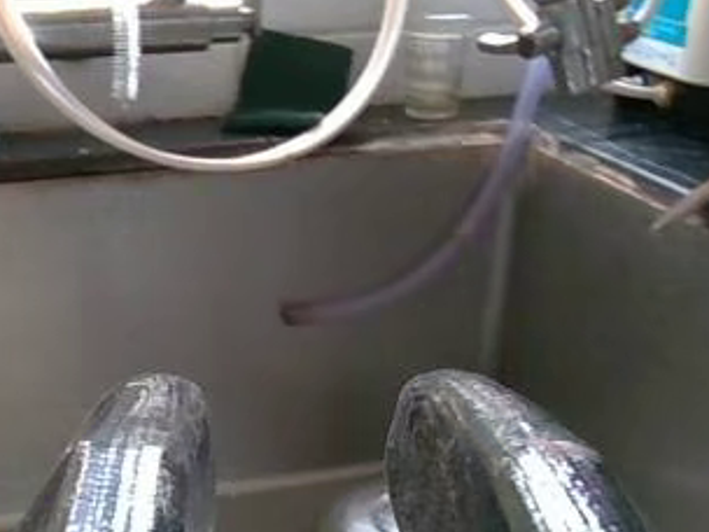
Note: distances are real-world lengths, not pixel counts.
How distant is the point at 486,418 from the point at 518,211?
1.648 feet

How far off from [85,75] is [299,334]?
0.199 m

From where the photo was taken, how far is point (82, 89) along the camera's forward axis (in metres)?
0.495

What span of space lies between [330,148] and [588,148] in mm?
140

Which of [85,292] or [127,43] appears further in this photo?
[85,292]

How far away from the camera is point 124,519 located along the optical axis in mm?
64

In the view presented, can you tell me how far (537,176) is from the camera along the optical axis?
0.556m

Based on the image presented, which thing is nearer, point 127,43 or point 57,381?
point 127,43

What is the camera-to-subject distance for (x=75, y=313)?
1.705 ft

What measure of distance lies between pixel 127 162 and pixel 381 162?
150 millimetres

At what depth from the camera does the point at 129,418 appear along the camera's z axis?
0.078 meters

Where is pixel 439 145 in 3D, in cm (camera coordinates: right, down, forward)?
(4.8, -7.0, 56.0)

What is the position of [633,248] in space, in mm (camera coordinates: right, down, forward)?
(136, -8, 479)

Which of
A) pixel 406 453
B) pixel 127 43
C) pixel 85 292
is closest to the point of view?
pixel 406 453

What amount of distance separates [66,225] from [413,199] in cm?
20.6

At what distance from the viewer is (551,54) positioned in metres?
0.423

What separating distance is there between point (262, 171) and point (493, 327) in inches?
7.34

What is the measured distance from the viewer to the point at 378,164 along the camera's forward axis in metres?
0.554

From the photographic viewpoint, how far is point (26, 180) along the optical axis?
0.478m

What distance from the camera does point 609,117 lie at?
58.3cm

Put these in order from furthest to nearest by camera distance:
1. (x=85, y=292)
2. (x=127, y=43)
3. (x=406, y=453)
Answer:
(x=85, y=292) > (x=127, y=43) > (x=406, y=453)

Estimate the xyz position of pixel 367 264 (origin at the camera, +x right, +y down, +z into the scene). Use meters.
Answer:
(0.007, 0.000, 0.573)
